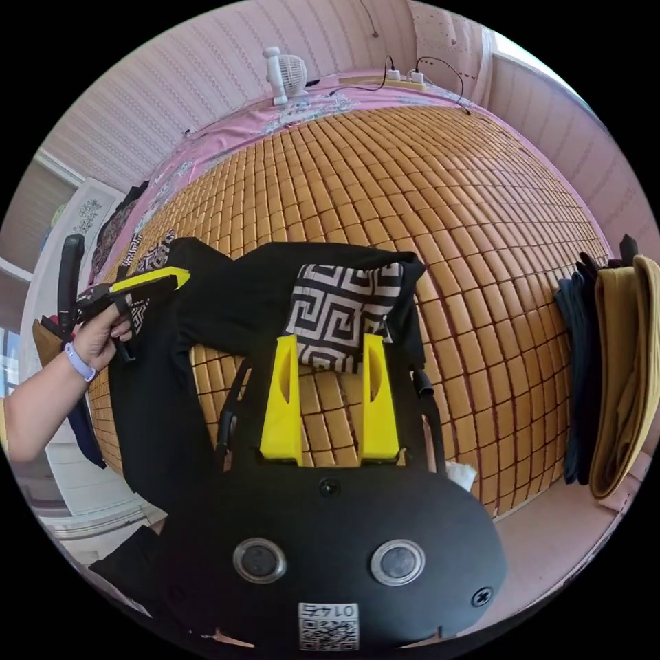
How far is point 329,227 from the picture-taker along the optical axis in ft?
0.741

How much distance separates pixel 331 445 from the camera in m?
0.184

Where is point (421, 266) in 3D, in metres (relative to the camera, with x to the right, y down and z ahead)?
(0.098, -0.073, 0.181)

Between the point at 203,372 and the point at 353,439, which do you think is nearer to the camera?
the point at 353,439

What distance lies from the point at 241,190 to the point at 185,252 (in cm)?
16.3

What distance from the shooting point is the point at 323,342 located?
0.194 m

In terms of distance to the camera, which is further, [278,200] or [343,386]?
[278,200]

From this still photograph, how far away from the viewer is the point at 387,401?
7.4 centimetres

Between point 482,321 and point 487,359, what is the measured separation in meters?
0.039

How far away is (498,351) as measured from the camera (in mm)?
154

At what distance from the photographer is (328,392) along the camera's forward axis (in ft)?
0.633

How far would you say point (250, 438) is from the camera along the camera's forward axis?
0.201ft

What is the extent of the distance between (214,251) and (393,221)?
0.265 m

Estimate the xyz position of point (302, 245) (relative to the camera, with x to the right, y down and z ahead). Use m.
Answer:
(-0.032, -0.113, 0.222)

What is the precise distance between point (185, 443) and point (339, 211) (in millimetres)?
407

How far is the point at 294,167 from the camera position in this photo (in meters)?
0.270

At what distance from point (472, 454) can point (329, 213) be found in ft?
1.094

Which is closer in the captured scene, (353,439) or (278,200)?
(353,439)

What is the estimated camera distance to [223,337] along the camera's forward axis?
224mm

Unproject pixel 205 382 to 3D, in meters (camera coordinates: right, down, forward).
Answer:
(-0.169, 0.063, 0.231)

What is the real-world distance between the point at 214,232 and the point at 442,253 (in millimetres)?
363
